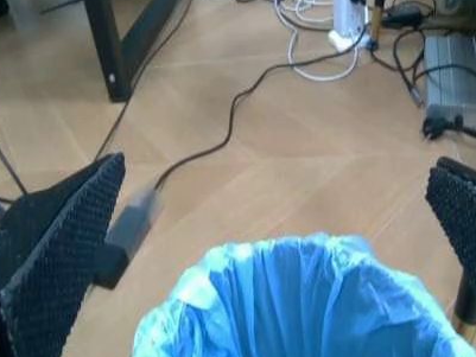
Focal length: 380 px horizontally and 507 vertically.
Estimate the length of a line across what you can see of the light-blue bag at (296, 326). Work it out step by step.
Actual span: about 22.3 cm
Edges: (139, 325), (450, 327)
Span in the image = sqrt((450 - 139)^2 + (327 - 325)^2) = 311 px
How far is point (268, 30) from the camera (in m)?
1.223
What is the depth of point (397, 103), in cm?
87.3
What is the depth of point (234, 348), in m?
0.339
